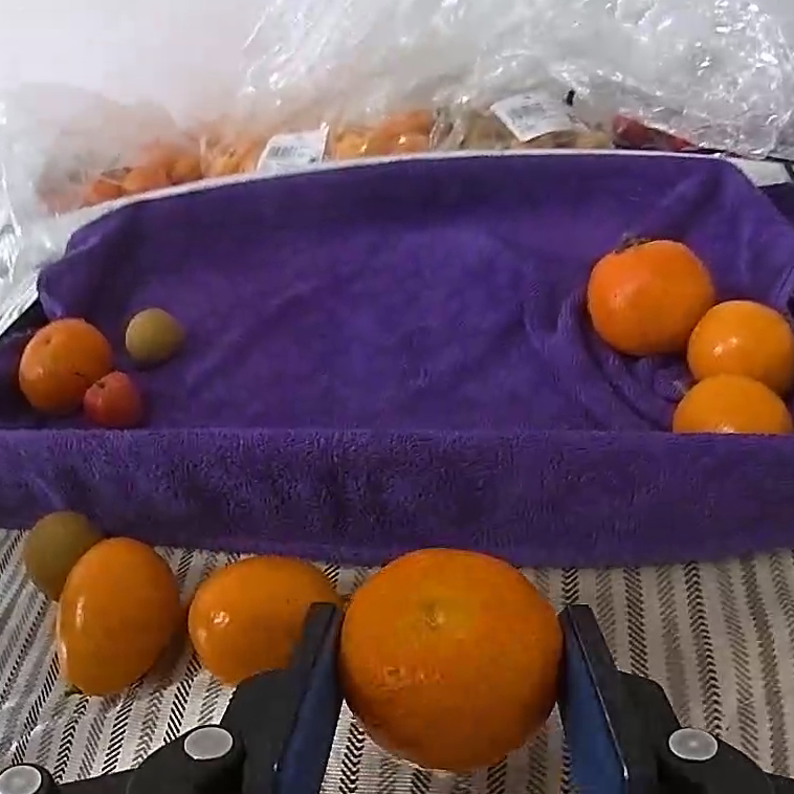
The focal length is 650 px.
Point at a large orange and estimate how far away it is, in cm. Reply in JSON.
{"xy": [446, 644], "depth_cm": 9.9}
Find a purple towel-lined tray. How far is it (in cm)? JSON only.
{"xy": [394, 371], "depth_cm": 22.4}
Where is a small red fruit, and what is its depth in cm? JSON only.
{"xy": [114, 399], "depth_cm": 21.1}
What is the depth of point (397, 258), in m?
0.282
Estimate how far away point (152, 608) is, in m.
0.144
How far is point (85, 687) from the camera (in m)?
0.135
